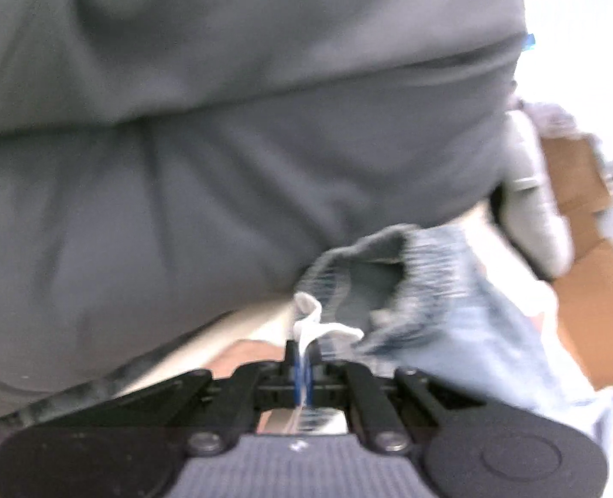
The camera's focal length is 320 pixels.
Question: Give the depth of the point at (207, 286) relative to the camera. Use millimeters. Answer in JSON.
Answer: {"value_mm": 186}

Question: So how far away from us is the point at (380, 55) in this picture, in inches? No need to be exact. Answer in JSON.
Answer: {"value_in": 6}

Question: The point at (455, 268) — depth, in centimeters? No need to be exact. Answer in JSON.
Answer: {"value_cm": 26}

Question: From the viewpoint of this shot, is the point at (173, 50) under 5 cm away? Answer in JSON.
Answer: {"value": false}

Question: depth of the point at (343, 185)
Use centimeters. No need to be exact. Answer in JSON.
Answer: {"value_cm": 22}

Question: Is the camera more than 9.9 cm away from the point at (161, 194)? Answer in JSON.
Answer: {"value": true}

